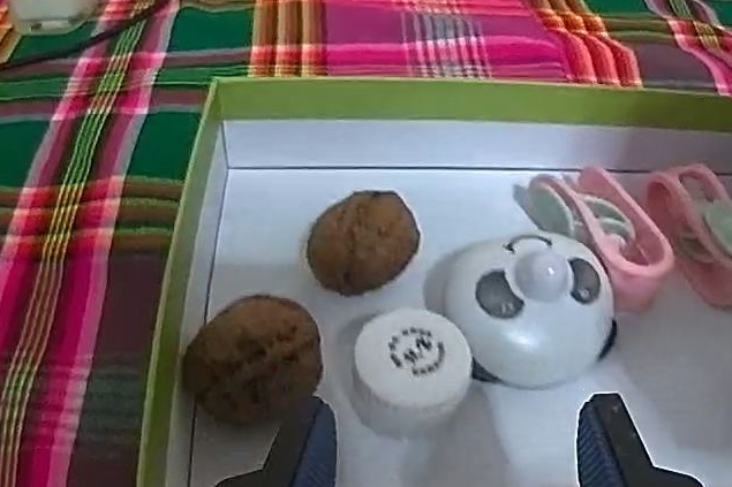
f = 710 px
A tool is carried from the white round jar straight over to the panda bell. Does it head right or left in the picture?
Right
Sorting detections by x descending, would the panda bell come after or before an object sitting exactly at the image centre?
Before
